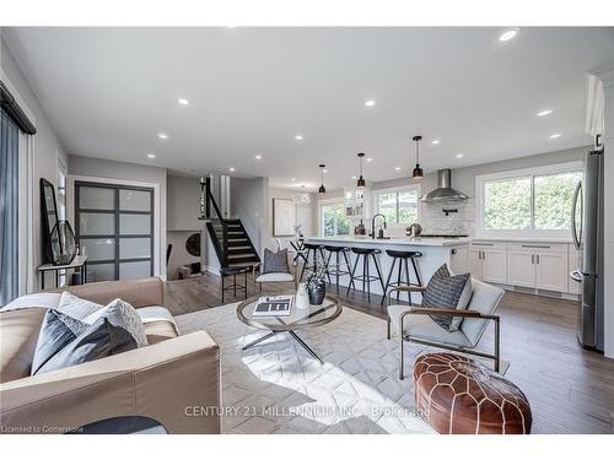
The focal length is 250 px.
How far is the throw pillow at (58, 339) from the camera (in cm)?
110.0
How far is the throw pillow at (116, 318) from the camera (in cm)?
131.5
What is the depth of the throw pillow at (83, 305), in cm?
155.9
